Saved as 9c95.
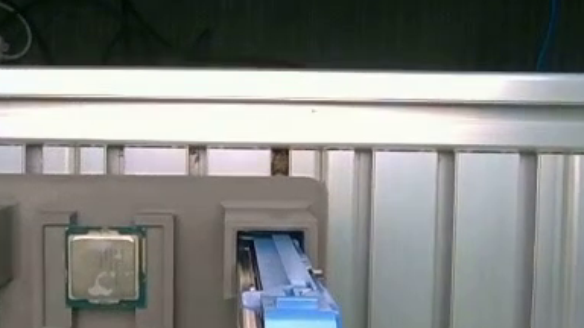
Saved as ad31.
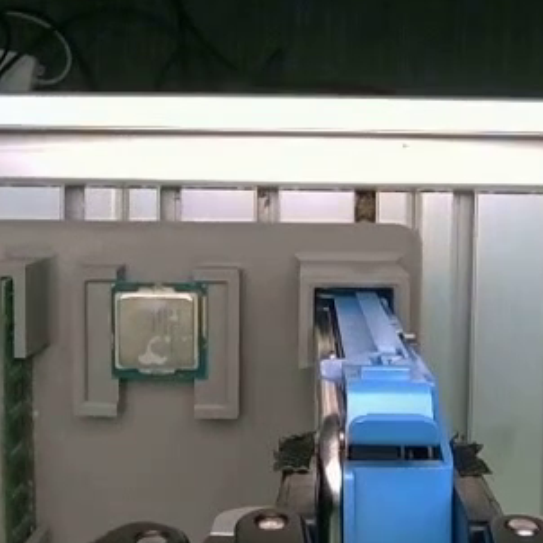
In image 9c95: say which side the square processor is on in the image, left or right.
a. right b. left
b.
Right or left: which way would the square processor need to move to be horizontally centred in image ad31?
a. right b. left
a.
